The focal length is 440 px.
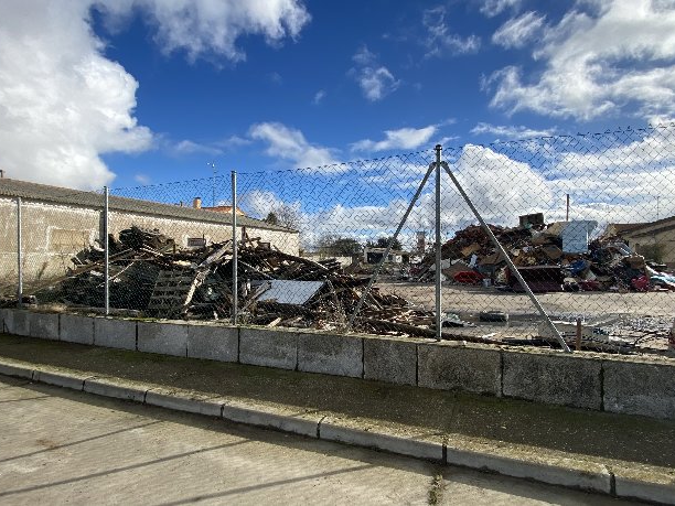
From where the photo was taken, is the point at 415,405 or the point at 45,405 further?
the point at 45,405

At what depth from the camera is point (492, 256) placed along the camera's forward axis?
21.8 metres

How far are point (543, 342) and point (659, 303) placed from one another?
34.1ft

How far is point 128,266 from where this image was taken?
11.3 m

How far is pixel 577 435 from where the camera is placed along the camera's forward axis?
12.0 feet

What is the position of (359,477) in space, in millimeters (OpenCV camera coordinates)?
(169, 1721, 3394)

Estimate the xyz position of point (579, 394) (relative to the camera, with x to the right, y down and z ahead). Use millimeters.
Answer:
(2333, 1361, 4151)

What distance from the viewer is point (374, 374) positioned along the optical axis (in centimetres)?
521

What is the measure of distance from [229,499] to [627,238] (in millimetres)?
21817

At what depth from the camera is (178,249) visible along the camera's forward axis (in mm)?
13501

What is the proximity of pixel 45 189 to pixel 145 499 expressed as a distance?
27327 millimetres

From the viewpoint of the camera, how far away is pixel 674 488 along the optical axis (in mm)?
2881

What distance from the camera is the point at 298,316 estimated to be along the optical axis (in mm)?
8620

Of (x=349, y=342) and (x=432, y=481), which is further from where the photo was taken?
(x=349, y=342)

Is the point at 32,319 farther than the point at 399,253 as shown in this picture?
Yes

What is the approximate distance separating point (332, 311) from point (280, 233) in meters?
26.1

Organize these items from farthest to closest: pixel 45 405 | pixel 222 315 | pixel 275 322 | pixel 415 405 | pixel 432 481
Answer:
pixel 222 315, pixel 275 322, pixel 45 405, pixel 415 405, pixel 432 481

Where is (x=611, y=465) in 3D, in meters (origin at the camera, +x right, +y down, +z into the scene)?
(2.02, 1.57, 3.17)

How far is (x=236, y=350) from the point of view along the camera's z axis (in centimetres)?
624

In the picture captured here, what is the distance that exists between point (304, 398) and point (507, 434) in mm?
2111

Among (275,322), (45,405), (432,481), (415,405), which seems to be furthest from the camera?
(275,322)

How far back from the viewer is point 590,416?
3.99 meters

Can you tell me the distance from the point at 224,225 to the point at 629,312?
80.8 feet
